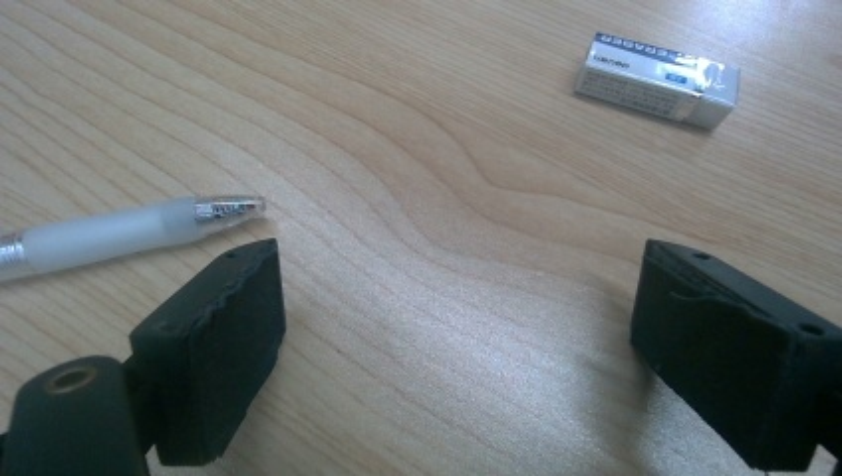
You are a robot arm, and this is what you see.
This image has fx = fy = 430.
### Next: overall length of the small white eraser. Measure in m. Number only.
0.043

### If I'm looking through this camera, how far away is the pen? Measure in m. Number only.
0.102

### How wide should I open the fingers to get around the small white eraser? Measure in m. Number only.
0.019

